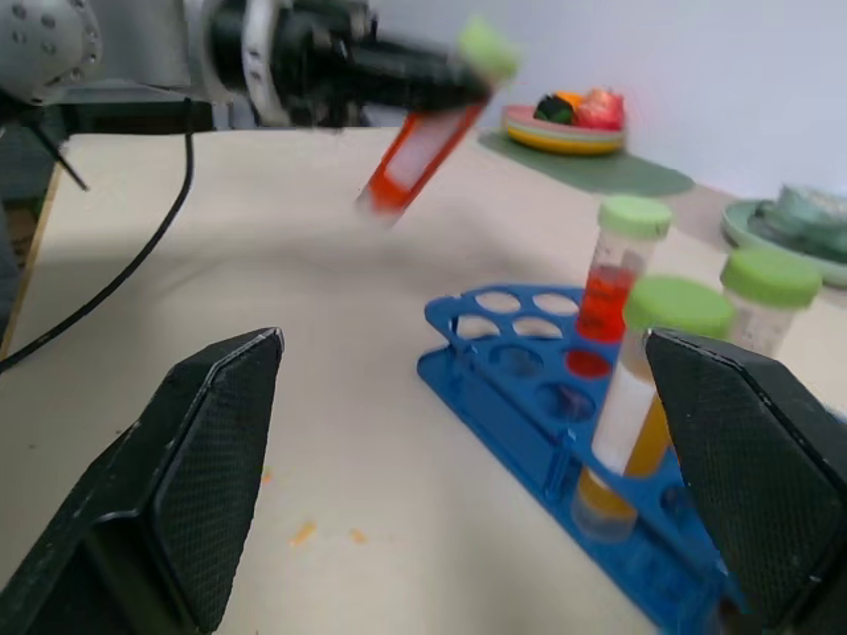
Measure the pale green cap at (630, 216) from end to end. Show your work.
Actual size ~ 3.3 cm
Edge pixels: (599, 212), (670, 223)
Size in pixels = sqrt((670 - 599)**2 + (223 - 212)**2) = 72 px
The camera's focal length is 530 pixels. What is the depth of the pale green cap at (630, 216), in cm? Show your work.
Depth = focal length * actual size / size in pixels = 530 * 3.3 / 72 = 24.3 cm
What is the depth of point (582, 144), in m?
0.768
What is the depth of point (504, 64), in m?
0.256
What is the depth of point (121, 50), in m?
0.260
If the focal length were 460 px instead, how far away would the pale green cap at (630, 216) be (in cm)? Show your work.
Depth = focal length * actual size / size in pixels = 460 * 3.3 / 72 = 21.1 cm
